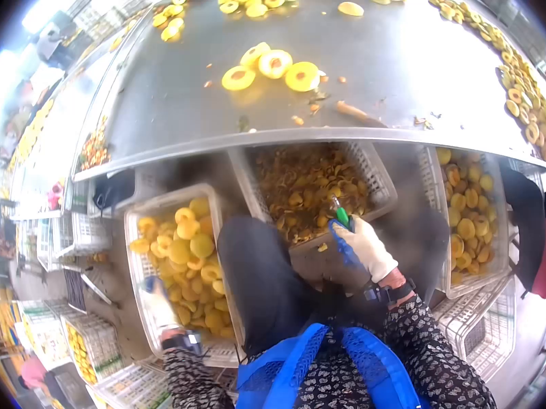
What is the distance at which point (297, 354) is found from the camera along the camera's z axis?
0.709 feet

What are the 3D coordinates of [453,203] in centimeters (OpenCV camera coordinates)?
(62.3, -1.2, 52.5)

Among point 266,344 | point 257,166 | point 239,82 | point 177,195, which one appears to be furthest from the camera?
point 257,166

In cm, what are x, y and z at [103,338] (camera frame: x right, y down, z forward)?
(-95.9, 73.9, 69.3)

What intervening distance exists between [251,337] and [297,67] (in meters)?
0.577

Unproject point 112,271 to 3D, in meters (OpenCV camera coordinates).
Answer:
(-0.961, 0.389, 0.928)

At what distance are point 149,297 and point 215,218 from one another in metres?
0.259

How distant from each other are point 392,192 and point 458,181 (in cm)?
36.6

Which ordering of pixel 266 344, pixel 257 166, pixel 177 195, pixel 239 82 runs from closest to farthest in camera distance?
pixel 266 344, pixel 239 82, pixel 177 195, pixel 257 166

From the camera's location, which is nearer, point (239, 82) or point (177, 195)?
point (239, 82)

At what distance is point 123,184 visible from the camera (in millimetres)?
706

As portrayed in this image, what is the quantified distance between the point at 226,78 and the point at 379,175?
44.4 cm

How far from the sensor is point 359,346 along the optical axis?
205 mm

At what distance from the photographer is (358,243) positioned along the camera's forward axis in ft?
1.069

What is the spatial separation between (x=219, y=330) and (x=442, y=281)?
749 millimetres

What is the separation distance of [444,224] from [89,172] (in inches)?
36.43

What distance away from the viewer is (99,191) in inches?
28.04

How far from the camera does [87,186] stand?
76.4 centimetres

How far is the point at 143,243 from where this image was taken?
579mm

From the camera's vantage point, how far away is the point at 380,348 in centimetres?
18.1

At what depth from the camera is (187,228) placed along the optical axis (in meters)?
0.522

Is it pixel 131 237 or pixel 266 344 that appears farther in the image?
pixel 131 237
